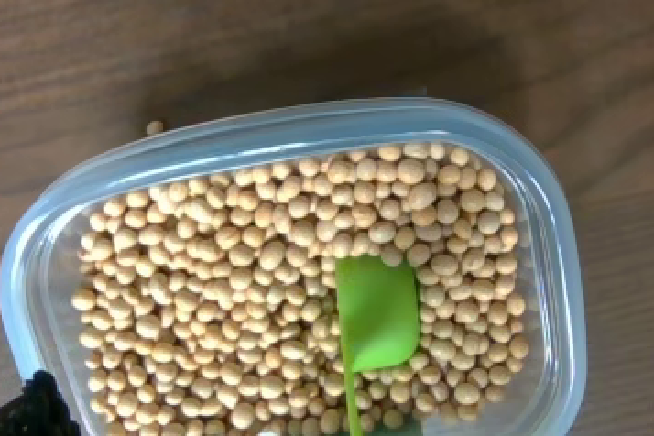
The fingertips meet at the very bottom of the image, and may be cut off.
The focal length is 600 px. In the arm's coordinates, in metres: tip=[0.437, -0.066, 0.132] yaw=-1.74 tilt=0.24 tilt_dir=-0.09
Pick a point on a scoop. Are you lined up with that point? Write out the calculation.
Scoop: at (376, 286)
Spot straight below the gripper: (354, 269)
Offset right in the picture ≈ 0.006 m
Offset up in the picture ≈ -0.005 m
Picture right, in the arm's axes = (cos(yaw), sin(yaw)) = (cos(-1.74), sin(-1.74)) = (-0.168, -0.986)
Picture up, in the arm's axes = (-sin(yaw), cos(yaw)) = (0.986, -0.168)
Move = offset right · picture right + offset up · picture up = 0.006 · (-0.168, -0.986) + (-0.005) · (0.986, -0.168) = (-0.006, -0.005) m
New position = tip + move = (0.437, -0.066) + (-0.006, -0.005) = (0.431, -0.071) m
Distance to move = √((-0.006)² + (-0.005)²) = 0.008 m
Lined up (within 0.02 m)? 0.008 < 0.02, so yes
